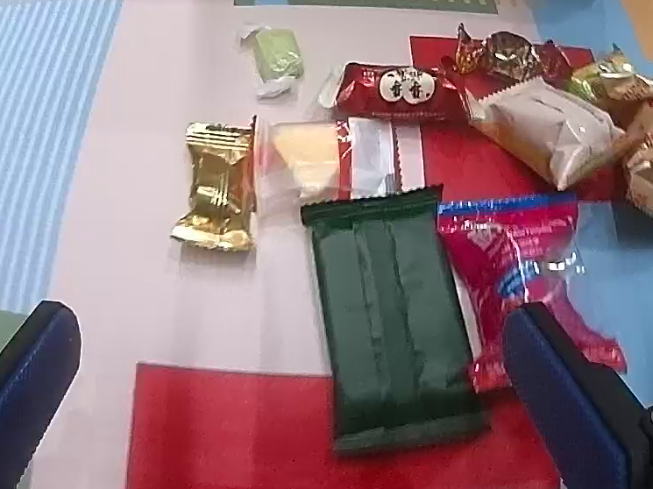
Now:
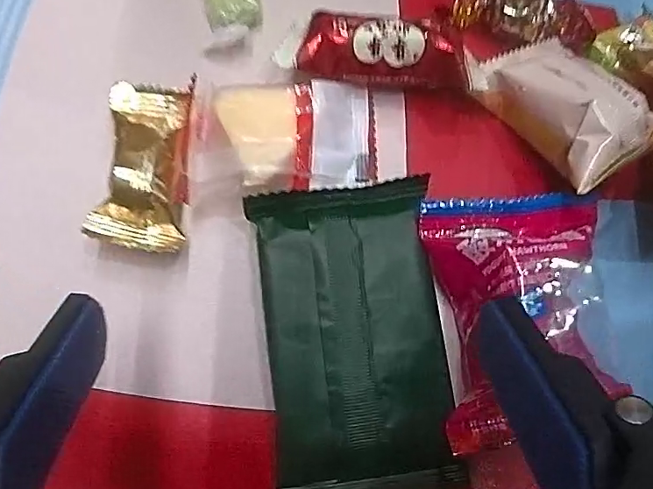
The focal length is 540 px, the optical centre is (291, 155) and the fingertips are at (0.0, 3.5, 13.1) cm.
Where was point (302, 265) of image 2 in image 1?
[349, 258]
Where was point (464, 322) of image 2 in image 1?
[476, 296]
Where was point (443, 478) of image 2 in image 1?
[470, 423]
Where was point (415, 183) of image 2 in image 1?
[433, 192]
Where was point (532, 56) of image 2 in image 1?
[520, 91]
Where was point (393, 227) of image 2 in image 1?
[418, 226]
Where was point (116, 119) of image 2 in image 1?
[192, 151]
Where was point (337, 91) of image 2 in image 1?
[369, 125]
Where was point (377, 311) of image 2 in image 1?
[409, 291]
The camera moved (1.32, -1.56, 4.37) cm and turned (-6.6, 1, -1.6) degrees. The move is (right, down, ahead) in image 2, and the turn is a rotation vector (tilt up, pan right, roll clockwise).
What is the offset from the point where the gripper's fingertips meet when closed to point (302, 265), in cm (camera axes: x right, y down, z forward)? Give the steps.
Match in image 1: (349, 258)
Lens distortion: small
Without the rotation = (349, 258) rotated by (6.6, -1, 1.6) degrees = (337, 196)
Disparity in y = 196 - 265 = -69 px
Pixels from centre = 196 - 155 = 41 px
Depth = (focal length * move down - pixels from centre * move ahead) / disparity = (540 * (-1.56) - 41 * 4.37) / (-69) = (-842.4 - 179.17) / (-69) = -1021.57 / (-69) = 14.8 cm
Right of the camera = (x - centre x) * depth / focal length = (302 - 291) * 14.8 / 540 = 0.3 cm
Down from the camera = (y - centre y) * depth / focal length = (265 - 155) * 14.8 / 540 = 3.0 cm
Offset = (right, down, depth) - fingertips = (0.3, 3.0, 14.8) - (0.0, 3.5, 13.1) = (0.3, -0.5, 1.7) cm
Between the fingers? no
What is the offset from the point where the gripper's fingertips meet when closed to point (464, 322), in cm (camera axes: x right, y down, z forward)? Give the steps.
Match in image 1: (476, 296)
Lens distortion: significant, but it mostly cancels in the depth
Without the rotation = (476, 296) rotated by (6.6, -1, 1.6) degrees = (458, 235)
Disparity in y = 235 - 322 = -87 px
Pixels from centre = 235 - 155 = 80 px
Depth = (focal length * move down - pixels from centre * move ahead) / disparity = (540 * (-1.56) - 80 * 4.37) / (-87) = (-842.4 - 349.6) / (-87) = -1192 / (-87) = 13.7 cm
Right of the camera ≈ 4.7 cm
Down from the camera ≈ 4.5 cm
Offset = (right, down, depth) - fingertips = (4.7, 4.5, 13.7) - (0.0, 3.5, 13.1) = (4.7, 1.0, 0.6) cm
Between the fingers? maybe
